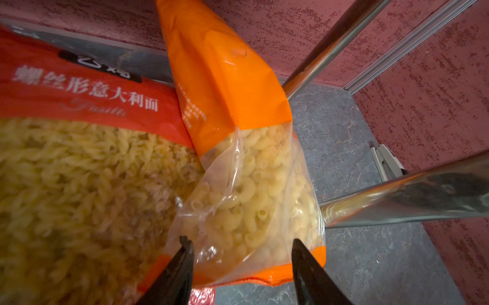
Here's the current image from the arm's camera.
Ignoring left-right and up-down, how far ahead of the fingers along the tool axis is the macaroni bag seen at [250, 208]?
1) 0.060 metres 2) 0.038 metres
2
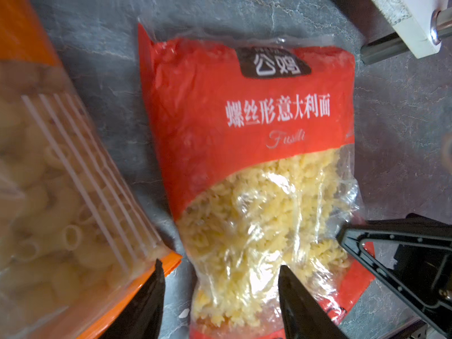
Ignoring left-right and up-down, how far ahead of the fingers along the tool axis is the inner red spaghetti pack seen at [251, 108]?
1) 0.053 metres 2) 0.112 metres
1
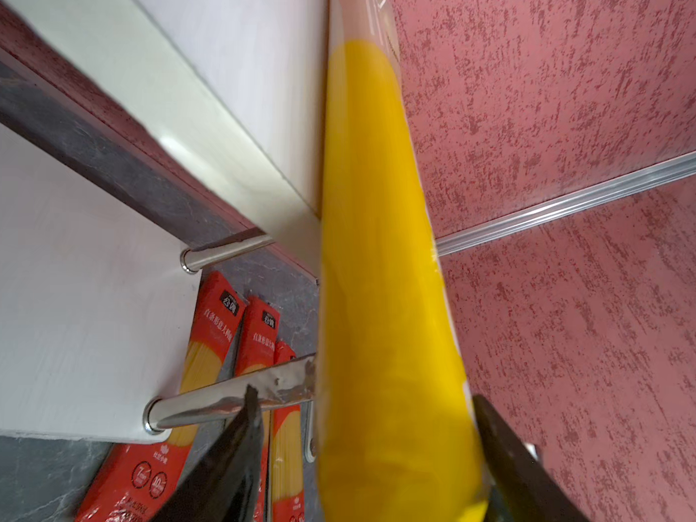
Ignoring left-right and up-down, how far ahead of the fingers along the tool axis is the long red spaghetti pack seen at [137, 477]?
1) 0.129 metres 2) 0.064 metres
1
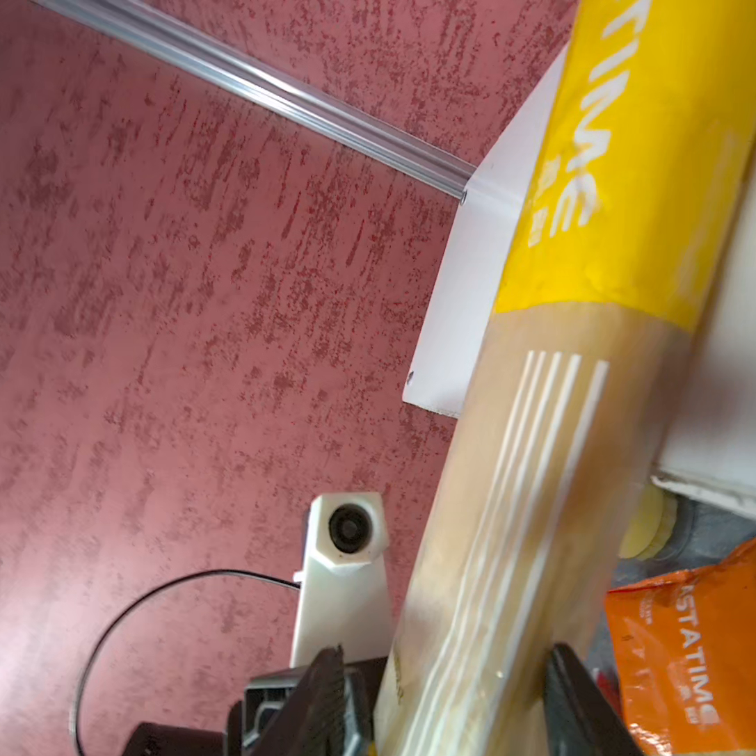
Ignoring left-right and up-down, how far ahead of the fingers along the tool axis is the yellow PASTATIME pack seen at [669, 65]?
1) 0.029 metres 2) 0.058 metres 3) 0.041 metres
3
